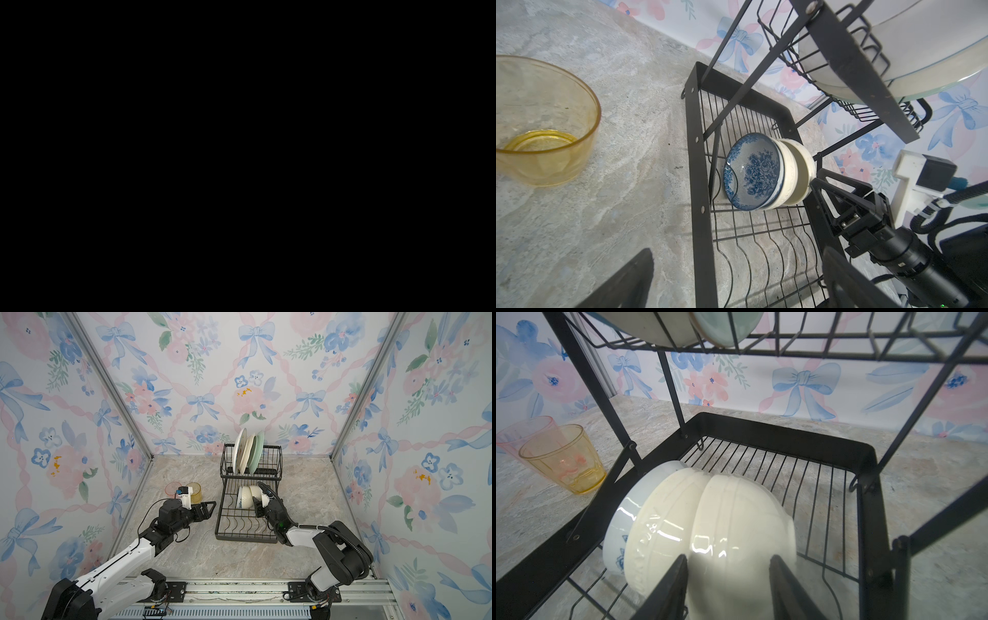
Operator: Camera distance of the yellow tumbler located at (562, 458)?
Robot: 25.3 cm
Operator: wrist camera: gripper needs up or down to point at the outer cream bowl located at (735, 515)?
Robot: up
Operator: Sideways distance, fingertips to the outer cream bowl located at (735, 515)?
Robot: right 0.6 cm
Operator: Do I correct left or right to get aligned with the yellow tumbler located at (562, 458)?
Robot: left
